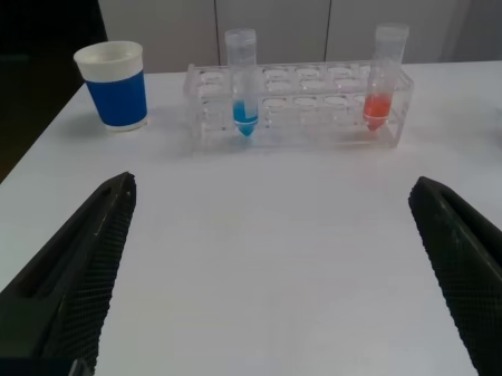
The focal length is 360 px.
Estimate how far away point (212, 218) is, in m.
0.337
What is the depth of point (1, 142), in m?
1.942
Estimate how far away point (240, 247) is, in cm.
30.9
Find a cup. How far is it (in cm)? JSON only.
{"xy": [119, 109], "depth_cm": 44.1}
